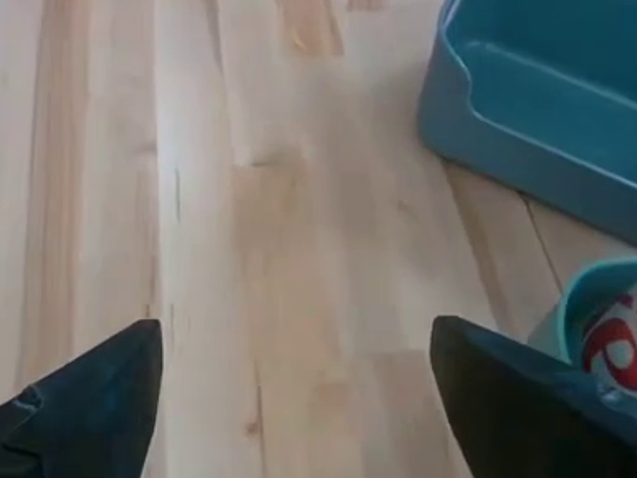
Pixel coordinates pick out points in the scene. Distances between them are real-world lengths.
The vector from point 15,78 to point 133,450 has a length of 0.327 m.
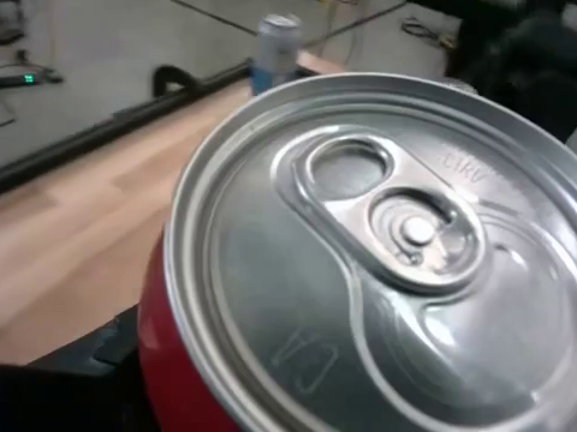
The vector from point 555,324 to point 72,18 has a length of 3.676 m.
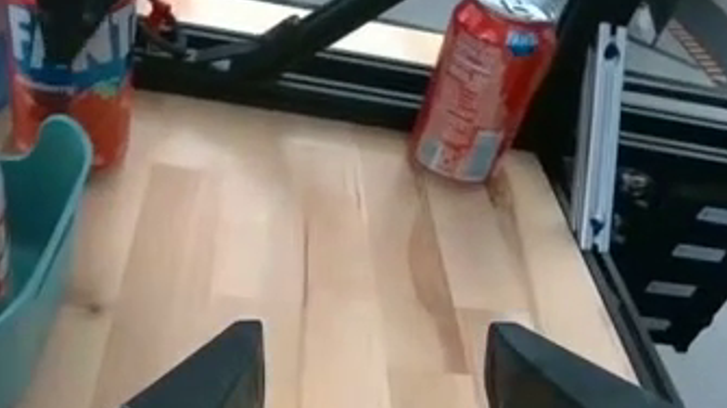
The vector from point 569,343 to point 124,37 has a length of 0.294 m.
